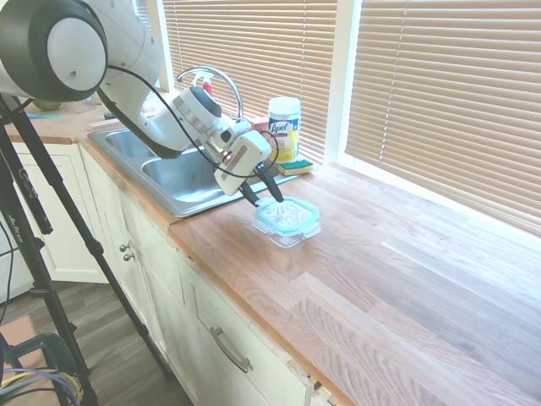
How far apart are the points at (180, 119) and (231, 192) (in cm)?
23.5
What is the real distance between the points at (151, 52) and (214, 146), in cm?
29.4
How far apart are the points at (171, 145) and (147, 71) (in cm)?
21.2
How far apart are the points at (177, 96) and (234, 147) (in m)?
0.162
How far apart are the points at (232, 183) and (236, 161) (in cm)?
6.2
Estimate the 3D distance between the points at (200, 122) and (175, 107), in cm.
5.9
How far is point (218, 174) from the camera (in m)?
0.865
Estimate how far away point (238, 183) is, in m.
0.833
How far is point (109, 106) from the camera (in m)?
0.569
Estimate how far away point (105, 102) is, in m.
0.565
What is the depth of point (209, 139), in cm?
79.3
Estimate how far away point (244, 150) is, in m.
0.771
